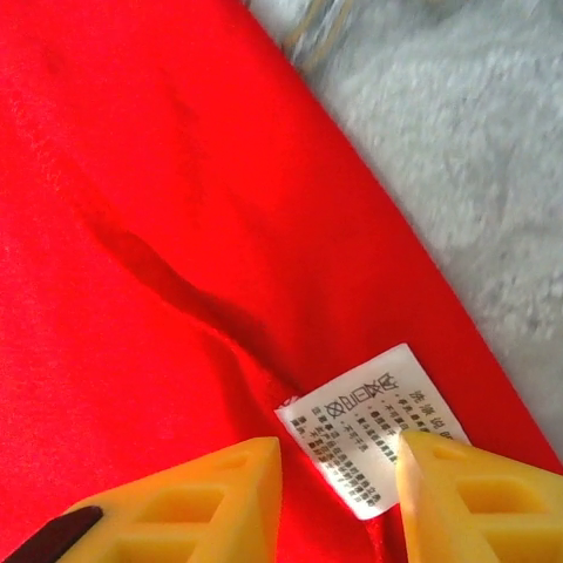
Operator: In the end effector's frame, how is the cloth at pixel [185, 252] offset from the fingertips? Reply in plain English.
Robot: It's 3.2 cm left, 3.6 cm up and 2.1 cm forward.
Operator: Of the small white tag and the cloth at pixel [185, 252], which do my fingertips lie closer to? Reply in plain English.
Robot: The small white tag, it's closer.
